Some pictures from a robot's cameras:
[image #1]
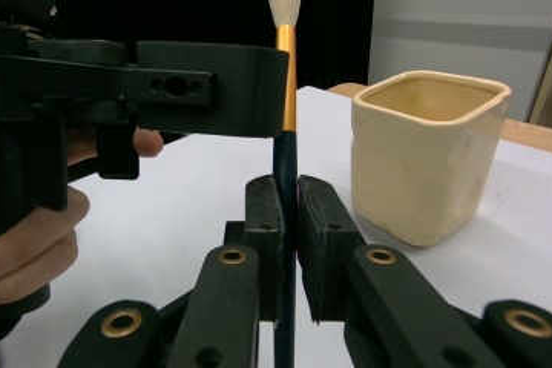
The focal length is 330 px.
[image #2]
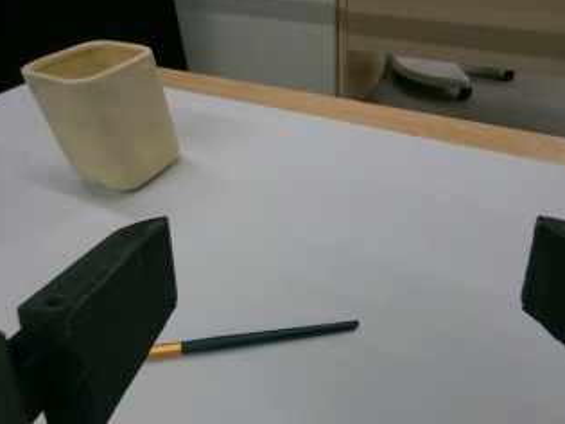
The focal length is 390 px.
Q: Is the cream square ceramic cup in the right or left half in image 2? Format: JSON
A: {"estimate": "left"}
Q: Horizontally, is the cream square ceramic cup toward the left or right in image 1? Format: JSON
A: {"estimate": "right"}
